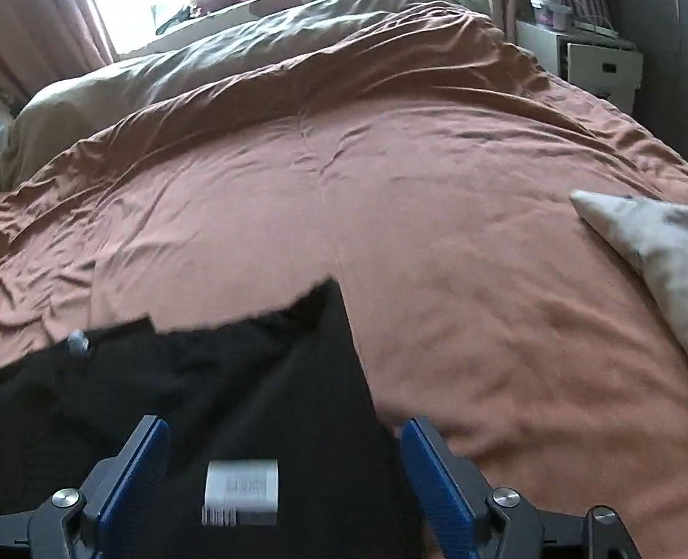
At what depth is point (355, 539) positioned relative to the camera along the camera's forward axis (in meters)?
0.144

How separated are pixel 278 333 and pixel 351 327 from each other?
0.048 metres

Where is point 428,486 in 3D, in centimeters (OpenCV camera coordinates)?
(2.4, 5.3, 8.9)

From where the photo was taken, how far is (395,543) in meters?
0.143

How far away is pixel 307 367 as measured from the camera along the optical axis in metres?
0.217

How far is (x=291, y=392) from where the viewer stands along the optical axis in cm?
20.4

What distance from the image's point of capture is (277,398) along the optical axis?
0.203m

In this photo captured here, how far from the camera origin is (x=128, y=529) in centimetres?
6.3

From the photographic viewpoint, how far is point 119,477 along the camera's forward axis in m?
0.069

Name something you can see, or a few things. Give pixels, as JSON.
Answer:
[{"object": "olive duvet", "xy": [290, 41]}, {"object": "white nightstand", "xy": [592, 60]}, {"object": "white label", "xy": [241, 490]}]

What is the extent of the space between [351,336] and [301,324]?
36mm

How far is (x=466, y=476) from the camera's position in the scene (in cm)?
8.1

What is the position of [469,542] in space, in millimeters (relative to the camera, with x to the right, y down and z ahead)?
(28, 52, 62)

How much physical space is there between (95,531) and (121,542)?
0.010 meters
